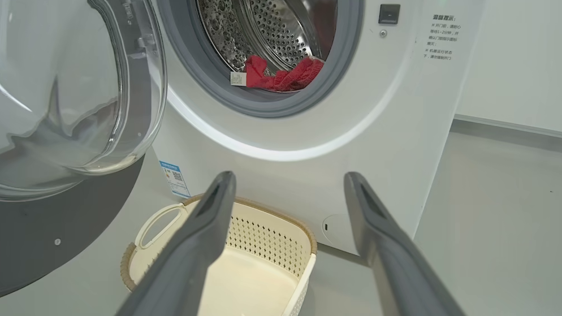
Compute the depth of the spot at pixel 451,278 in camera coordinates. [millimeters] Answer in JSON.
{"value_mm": 495}

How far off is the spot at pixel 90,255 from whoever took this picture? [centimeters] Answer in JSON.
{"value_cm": 57.3}

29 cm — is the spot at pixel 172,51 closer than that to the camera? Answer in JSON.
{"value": false}

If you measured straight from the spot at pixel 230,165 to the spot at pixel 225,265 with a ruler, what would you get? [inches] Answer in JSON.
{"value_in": 7.9}

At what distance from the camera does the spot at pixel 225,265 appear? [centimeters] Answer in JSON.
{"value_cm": 53.5}

